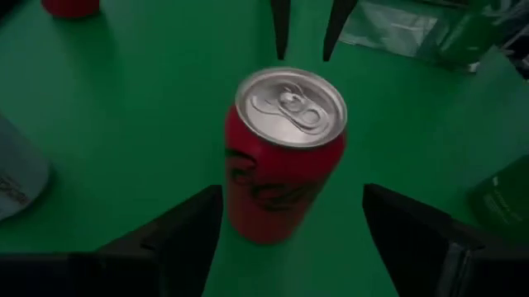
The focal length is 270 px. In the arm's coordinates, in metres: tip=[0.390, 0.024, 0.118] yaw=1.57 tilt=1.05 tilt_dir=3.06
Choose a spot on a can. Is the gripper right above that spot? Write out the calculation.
Can: at (281, 165)
Going straight down, the gripper lands at: (259, 276)
Error right in the image ≈ -0.003 m
Error up in the image ≈ 0.018 m
Image right, in the arm's axes = (cos(yaw), sin(yaw)) = (cos(1.57), sin(1.57)) = (0.001, 1.000)
Image up, in the arm's axes = (-sin(yaw), cos(yaw)) = (-1.000, 0.001)
Move = error right × image right + error up × image up = -0.003 × (0.001, 1.000) + 0.018 × (-1.000, 0.001) = (-0.018, -0.003) m
New position = tip + move = (0.390, 0.024) + (-0.018, -0.003) = (0.372, 0.021) m
Distance to move = √((-0.018)² + (-0.003)²) = 0.018 m
Lined up (within 0.02 m)? 0.018 < 0.02, so yes
